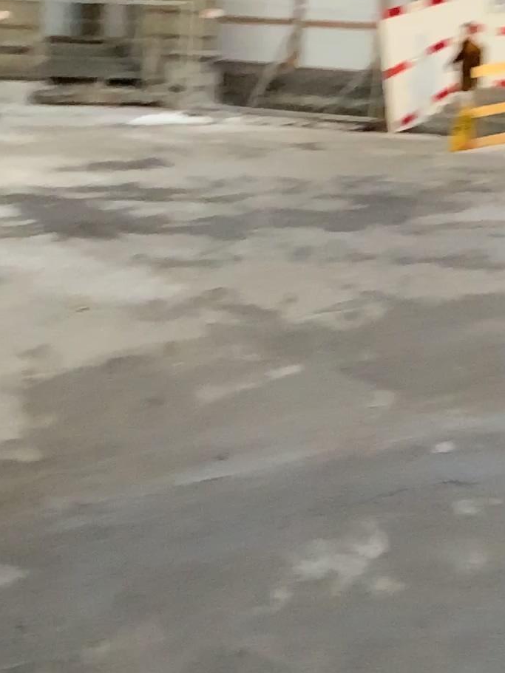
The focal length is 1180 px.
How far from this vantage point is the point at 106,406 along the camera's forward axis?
15.9 feet

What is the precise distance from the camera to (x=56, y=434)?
4518 millimetres

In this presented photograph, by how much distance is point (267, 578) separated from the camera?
335 centimetres

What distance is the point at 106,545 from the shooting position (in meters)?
3.54

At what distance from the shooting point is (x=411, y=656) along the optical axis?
2930mm
